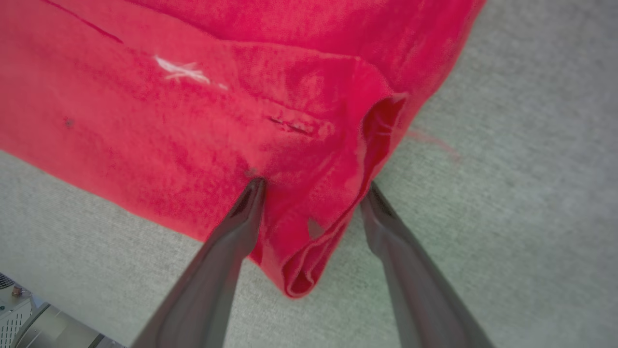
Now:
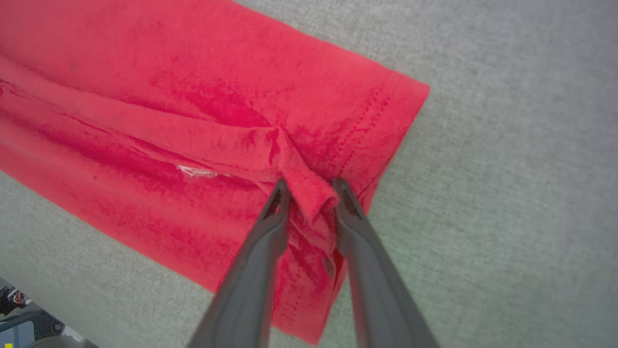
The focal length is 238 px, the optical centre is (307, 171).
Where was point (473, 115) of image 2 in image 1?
[489, 229]
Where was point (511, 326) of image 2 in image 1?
out of view
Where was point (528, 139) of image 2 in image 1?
[536, 258]
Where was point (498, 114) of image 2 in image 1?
[517, 231]
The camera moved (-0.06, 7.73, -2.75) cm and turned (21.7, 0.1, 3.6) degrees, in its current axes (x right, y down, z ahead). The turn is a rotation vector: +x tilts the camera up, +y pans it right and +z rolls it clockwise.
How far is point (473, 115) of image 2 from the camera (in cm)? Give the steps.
Same point in image 1: (489, 229)
Lens distortion: small
Without the rotation = (489, 229) rotated by (-21.7, -0.1, -3.6) degrees = (528, 325)
Shift in y = 325 − 115 = 210 px
Pixels from centre = 325 − 171 = 154 px
Depth = (focal length × move down − pixels from centre × move ahead) / shift = (238 × 7.73 − 154 × (-2.75)) / 210 = (1839.74 − (-423.5)) / 210 = 2263.24 / 210 = 10.8 cm
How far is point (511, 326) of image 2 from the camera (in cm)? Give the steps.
Same point in image 1: out of view, so can't triangulate
Depth by eye ≈ 10.1 cm
